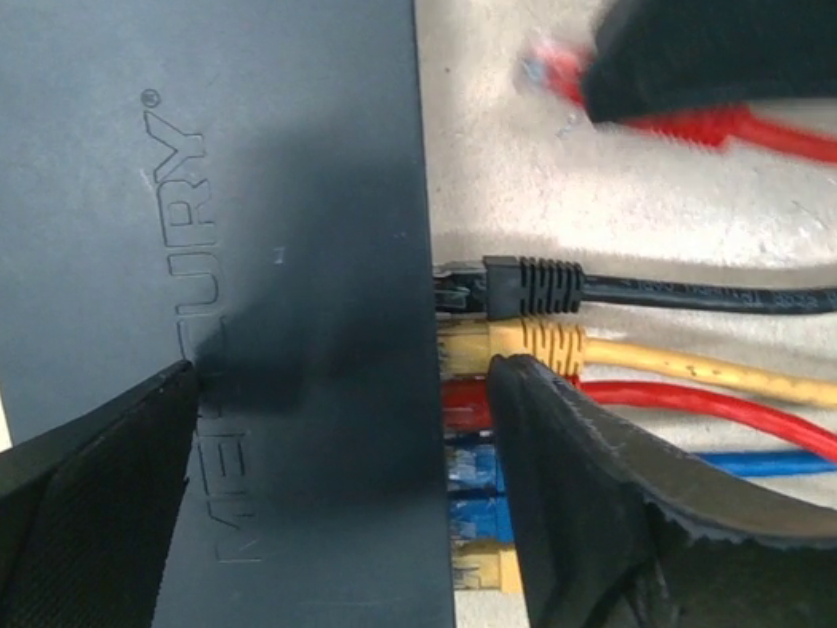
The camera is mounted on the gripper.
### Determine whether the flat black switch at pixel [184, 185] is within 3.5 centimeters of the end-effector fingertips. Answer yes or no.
No.

